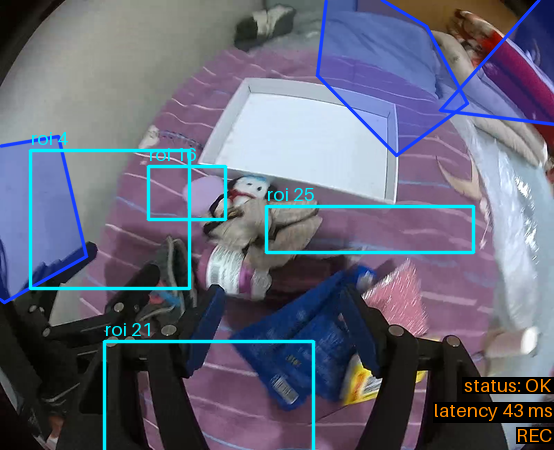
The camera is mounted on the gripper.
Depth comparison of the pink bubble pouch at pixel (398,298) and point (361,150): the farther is point (361,150).
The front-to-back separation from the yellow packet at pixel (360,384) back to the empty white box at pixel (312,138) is 15.8 centimeters.
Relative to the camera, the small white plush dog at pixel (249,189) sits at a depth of 25.6 centimeters.
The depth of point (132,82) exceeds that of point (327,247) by 6.8 centimeters.
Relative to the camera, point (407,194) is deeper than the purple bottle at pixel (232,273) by 6.5 centimeters.
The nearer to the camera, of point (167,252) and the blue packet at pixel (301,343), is the blue packet at pixel (301,343).
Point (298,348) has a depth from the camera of 16.6 centimeters.
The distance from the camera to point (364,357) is 6.8 centimeters.
